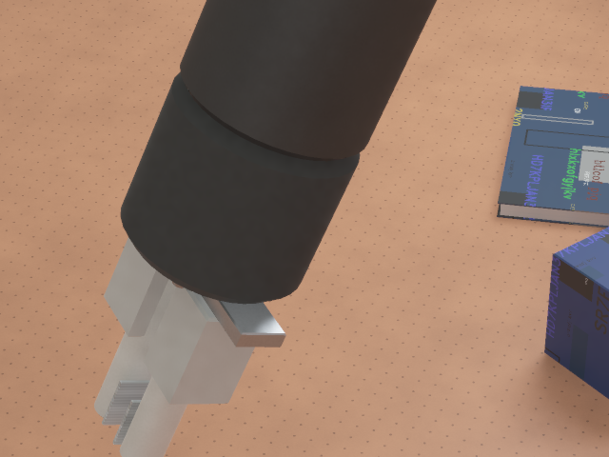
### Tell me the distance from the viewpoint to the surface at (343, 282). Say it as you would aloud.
one hundred twelve centimetres

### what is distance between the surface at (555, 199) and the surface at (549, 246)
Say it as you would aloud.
four centimetres

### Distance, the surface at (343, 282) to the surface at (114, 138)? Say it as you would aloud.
twenty-three centimetres

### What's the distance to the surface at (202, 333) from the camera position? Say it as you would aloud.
fifty-nine centimetres

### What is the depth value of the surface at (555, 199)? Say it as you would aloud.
one hundred seventeen centimetres

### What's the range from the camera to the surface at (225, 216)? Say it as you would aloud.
fifty-seven centimetres

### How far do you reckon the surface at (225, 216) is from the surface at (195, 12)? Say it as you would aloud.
eighty-six centimetres

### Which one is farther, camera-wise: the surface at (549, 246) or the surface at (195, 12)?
the surface at (195, 12)

